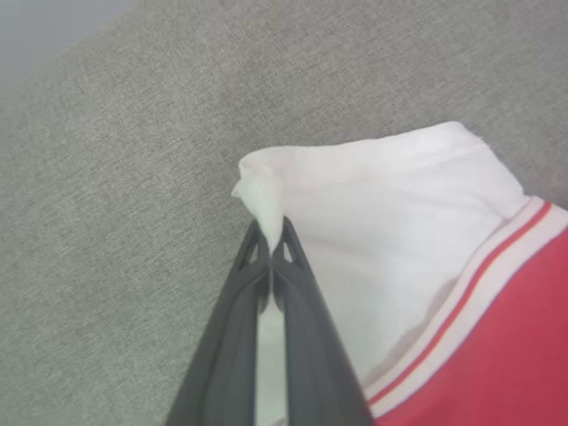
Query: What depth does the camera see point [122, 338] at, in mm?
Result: 138 millimetres
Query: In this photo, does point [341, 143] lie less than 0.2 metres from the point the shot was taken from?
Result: yes
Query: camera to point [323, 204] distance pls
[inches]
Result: 5.3 inches
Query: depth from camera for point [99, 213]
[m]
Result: 0.143 metres
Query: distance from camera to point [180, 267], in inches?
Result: 5.5 inches
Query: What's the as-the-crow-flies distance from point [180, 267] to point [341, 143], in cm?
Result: 9.8 centimetres
